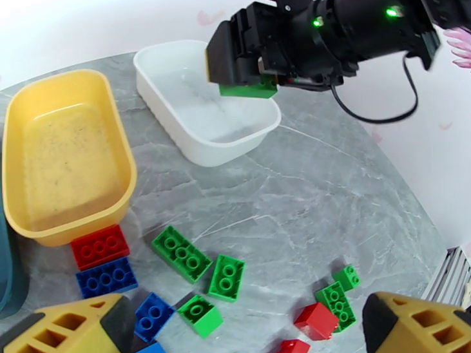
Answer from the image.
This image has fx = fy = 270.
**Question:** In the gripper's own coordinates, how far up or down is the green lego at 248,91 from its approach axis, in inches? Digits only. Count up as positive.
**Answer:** 1.8

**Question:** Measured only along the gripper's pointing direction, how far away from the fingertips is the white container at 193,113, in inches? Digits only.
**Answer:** 14.5

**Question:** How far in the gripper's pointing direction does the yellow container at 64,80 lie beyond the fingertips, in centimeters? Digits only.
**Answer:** 28.0

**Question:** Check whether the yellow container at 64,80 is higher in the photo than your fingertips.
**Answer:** yes

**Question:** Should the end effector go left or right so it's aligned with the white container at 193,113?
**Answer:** left

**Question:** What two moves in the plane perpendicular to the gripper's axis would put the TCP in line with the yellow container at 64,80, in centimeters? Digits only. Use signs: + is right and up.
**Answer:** (-27.5, 7.3)

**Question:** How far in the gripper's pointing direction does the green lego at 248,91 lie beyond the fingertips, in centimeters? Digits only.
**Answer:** 18.5

